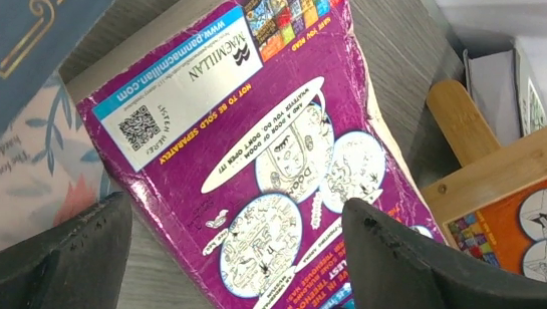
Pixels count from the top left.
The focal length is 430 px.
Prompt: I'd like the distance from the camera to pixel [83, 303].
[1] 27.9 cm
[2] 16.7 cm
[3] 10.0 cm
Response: 3

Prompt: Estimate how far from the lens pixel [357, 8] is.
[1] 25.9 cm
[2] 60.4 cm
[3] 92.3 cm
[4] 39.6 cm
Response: 1

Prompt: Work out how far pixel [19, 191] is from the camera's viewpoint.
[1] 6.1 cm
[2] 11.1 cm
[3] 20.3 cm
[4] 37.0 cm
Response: 2

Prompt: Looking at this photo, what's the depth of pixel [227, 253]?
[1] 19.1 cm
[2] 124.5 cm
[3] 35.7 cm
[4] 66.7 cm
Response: 1

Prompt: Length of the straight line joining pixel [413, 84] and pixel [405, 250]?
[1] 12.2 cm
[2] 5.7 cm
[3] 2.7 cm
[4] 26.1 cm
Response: 4

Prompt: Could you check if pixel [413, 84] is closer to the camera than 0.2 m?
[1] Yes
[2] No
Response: 2

